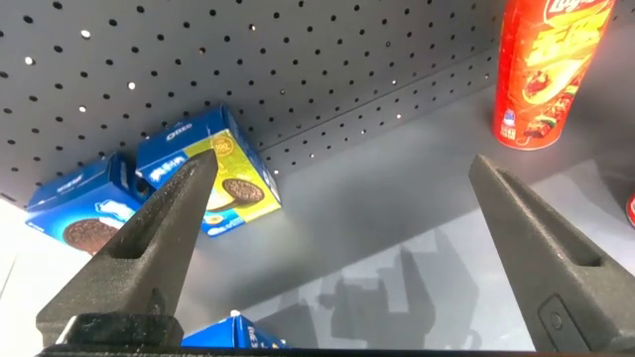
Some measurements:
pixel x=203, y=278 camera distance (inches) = 15.1
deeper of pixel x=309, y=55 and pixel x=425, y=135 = pixel x=425, y=135
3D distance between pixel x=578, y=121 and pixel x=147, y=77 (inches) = 18.3
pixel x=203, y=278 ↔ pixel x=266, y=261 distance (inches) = 3.2
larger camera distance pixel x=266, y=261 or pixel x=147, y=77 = pixel x=266, y=261
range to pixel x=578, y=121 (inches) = 14.4
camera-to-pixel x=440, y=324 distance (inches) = 10.8
